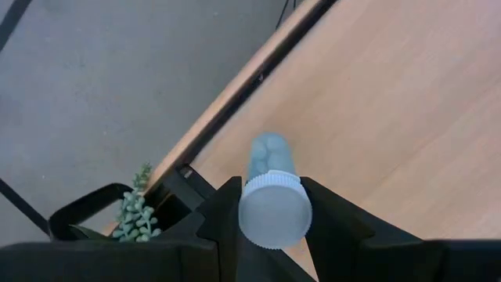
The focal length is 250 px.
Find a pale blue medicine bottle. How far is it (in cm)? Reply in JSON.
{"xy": [272, 160], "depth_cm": 11.9}
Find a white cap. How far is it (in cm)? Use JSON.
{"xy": [246, 217], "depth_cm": 8.4}
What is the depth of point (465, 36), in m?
0.125
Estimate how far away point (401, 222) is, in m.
0.146
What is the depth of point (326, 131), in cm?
14.2
